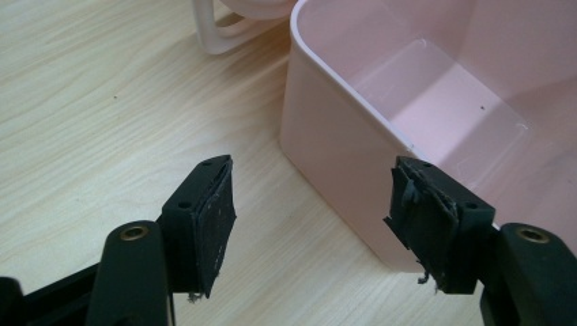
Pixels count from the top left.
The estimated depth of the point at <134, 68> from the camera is 26.3 centimeters.
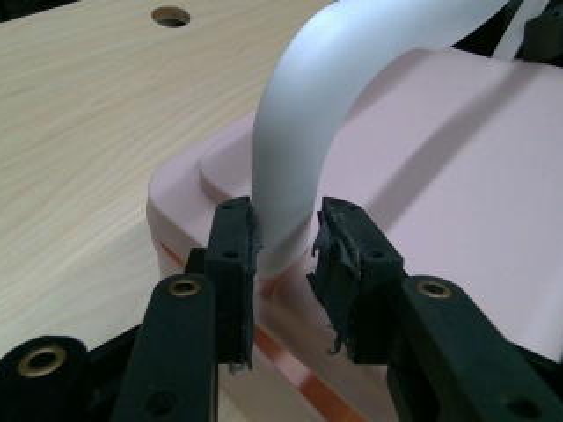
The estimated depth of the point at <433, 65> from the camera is 21.2 centimeters.
